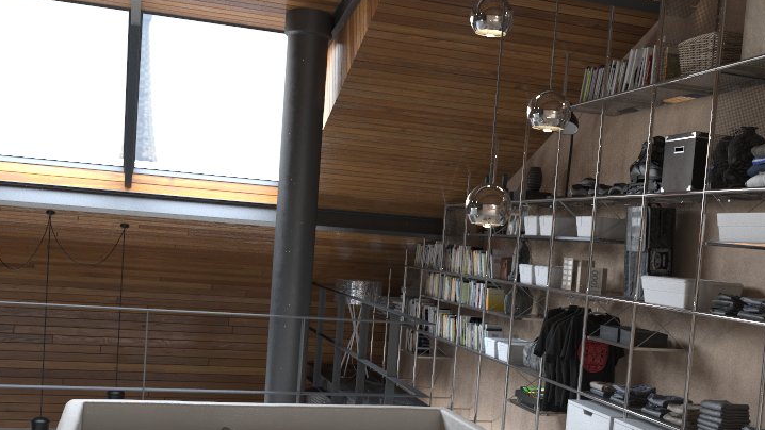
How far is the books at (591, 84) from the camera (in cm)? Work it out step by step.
Endpoints: (592, 66), (591, 101)
Actual span ≈ 21.6 cm
Span in pixels = √((592 - 591)² + (101 - 66)²) = 35 px
Focal length ≈ 940 px
Distance = focal length × actual span / span in pixels = 940 × 21.6 / 35 = 580.1 cm
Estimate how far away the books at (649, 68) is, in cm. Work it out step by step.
Endpoints: (651, 46), (645, 86)
Actual span ≈ 22.4 cm
Span in pixels = √((651 - 645)² + (86 - 46)²) = 40 px
Distance = focal length × actual span / span in pixels = 940 × 22.4 / 40 = 526.4 cm
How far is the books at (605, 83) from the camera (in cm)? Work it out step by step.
Endpoints: (606, 65), (603, 97)
Actual span ≈ 19.9 cm
Span in pixels = √((606 - 603)² + (97 - 65)²) = 32 px
Distance = focal length × actual span / span in pixels = 940 × 19.9 / 32 = 584.6 cm
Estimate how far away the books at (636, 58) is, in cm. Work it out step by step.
Endpoints: (637, 48), (634, 88)
Actual span ≈ 22.6 cm
Span in pixels = √((637 - 634)² + (88 - 48)²) = 40 px
Distance = focal length × actual span / span in pixels = 940 × 22.6 / 40 = 531.1 cm
